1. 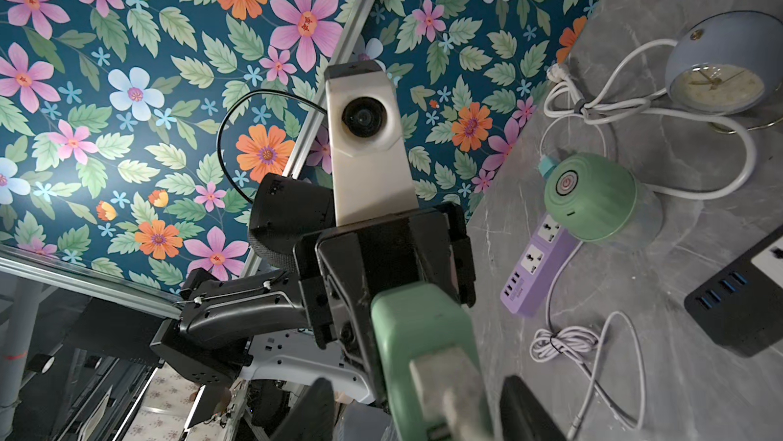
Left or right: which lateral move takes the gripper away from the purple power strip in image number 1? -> left
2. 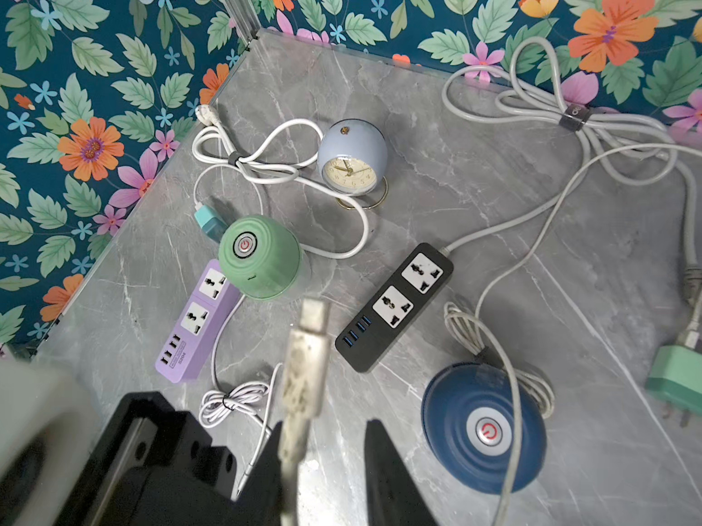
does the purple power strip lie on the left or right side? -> left
